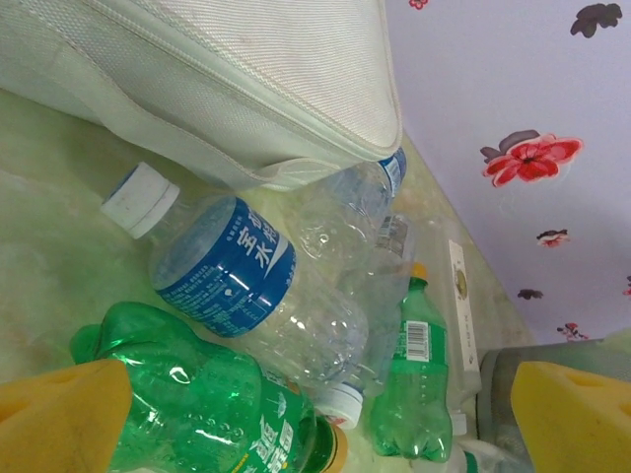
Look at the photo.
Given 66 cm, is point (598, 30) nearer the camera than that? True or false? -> true
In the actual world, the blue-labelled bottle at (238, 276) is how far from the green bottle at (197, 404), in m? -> 0.056 m
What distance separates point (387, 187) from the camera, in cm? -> 30.6 cm
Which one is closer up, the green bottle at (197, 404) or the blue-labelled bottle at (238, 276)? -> the green bottle
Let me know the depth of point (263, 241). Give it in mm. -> 189 mm
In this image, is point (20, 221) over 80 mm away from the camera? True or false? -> true
